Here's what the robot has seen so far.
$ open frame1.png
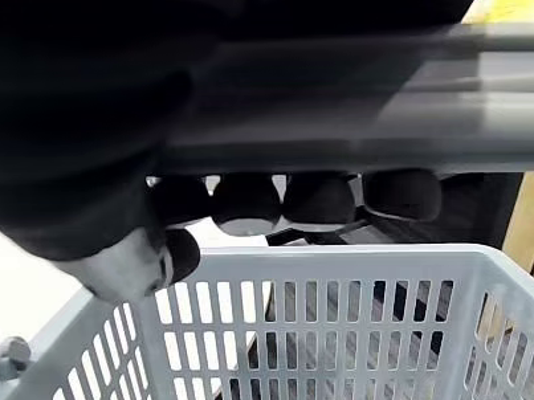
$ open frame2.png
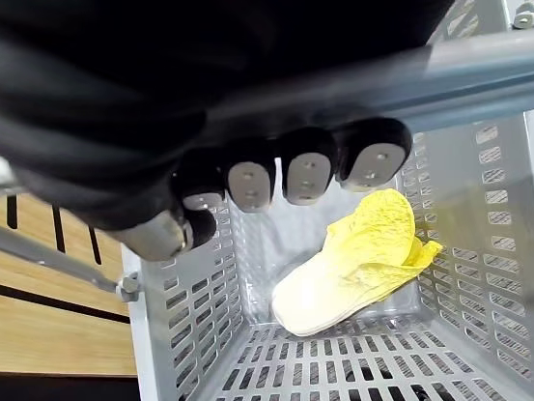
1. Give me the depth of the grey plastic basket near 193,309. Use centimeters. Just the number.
25.0
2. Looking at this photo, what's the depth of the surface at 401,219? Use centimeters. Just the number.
31.0
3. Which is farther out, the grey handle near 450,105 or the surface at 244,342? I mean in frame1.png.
surface at 244,342
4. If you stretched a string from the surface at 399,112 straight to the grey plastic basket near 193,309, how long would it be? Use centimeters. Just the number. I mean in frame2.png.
22.8
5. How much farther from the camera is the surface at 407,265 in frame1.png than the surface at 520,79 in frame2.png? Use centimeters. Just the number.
20.0
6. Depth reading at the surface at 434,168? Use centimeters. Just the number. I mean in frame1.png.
7.8
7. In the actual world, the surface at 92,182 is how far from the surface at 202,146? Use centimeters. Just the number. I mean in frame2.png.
3.7
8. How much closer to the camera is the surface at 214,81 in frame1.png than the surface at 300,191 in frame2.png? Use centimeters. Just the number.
2.2
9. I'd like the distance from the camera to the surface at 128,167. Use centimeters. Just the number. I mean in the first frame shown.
6.3
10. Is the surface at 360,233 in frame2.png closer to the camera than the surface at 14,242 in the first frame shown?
No.
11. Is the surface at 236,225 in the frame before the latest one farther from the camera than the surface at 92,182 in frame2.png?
Yes.
